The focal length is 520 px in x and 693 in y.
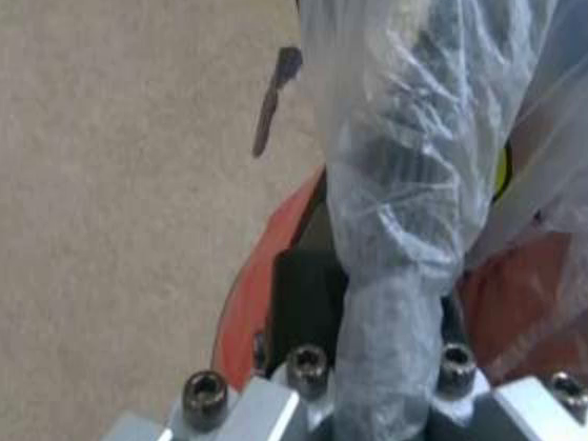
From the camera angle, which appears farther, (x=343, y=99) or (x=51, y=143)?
(x=51, y=143)

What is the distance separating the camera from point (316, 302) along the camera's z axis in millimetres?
112

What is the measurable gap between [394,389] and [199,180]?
0.524 meters

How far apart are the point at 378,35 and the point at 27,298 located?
465 millimetres

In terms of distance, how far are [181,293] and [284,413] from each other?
46.1 cm

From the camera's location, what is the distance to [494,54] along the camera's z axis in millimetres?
96

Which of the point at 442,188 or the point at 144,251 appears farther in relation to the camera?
the point at 144,251

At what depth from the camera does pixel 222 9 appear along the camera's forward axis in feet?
2.370

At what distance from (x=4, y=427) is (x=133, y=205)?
20.1 cm

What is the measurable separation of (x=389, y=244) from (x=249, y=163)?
54.6 centimetres

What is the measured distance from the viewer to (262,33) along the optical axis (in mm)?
733

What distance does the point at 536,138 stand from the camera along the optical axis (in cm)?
17.5

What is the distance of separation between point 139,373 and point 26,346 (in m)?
0.099

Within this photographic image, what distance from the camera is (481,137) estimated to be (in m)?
0.097

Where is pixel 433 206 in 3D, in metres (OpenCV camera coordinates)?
(0.026, -0.002, 0.095)

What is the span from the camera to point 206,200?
587 millimetres

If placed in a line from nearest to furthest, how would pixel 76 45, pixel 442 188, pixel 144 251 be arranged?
pixel 442 188 → pixel 144 251 → pixel 76 45

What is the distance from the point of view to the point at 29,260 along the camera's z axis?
48.8 centimetres

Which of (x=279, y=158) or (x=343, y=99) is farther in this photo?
(x=279, y=158)

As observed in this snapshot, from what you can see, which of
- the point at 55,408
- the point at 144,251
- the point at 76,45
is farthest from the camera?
the point at 76,45

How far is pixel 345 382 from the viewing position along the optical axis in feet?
0.305

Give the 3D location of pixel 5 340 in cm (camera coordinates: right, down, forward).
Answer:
(-25.4, 7.9, 45.2)

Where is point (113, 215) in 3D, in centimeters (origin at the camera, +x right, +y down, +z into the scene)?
(-18.8, -0.4, 53.6)
